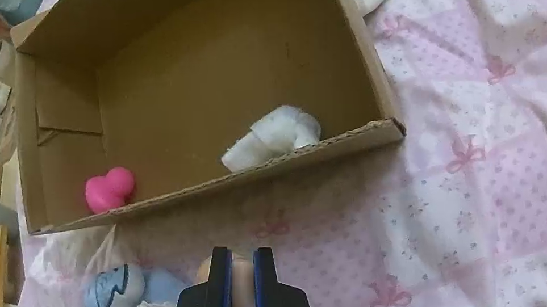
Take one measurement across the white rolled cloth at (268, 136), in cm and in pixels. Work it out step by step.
True size ~ 6.7 cm
Endpoints: (223, 153), (316, 119)
Apparent size = sqrt((316 - 223)**2 + (153 - 119)**2) = 99 px
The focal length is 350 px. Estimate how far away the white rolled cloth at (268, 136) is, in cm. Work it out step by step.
Depth = focal length * true size / apparent size = 350 * 6.7 / 99 = 23.7 cm
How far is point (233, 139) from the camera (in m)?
0.267
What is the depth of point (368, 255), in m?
0.186
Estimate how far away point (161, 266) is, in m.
0.275
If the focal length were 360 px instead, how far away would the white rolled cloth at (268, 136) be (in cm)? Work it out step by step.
Depth = focal length * true size / apparent size = 360 * 6.7 / 99 = 24.4 cm
